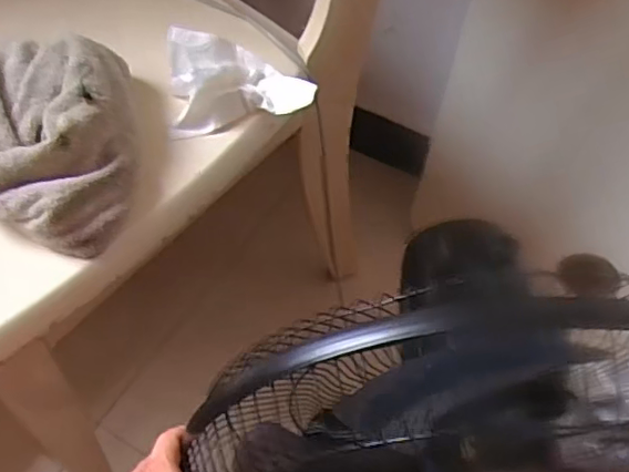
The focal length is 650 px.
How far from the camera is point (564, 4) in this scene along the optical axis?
69.4 cm

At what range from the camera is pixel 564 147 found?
2.545 feet

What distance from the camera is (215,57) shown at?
0.55 metres

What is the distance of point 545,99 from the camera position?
763 millimetres

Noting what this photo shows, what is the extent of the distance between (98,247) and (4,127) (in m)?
0.11

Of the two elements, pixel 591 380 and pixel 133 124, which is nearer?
pixel 591 380

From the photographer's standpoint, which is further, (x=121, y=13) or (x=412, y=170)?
(x=412, y=170)

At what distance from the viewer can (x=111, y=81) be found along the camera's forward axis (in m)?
0.50

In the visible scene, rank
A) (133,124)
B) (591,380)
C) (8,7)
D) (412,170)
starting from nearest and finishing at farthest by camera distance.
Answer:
1. (591,380)
2. (133,124)
3. (8,7)
4. (412,170)

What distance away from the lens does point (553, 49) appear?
727 millimetres

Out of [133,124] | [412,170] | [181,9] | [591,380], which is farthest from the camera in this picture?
[412,170]

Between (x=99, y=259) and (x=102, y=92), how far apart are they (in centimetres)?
12.6

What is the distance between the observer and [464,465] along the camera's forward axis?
1.404 ft

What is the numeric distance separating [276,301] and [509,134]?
0.44 metres

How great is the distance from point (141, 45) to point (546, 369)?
58.9cm

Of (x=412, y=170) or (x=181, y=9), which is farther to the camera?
(x=412, y=170)

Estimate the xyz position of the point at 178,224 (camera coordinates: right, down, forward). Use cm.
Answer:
(-10.5, -0.9, 50.1)

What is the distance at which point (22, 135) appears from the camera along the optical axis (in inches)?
18.10

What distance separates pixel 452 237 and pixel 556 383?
14.1 centimetres

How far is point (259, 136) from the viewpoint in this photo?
1.803 ft

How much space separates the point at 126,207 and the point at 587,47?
20.72 inches

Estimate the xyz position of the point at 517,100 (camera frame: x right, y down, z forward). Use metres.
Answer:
(0.248, -0.165, 0.784)

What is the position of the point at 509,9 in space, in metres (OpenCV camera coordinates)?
(0.222, -0.257, 0.732)
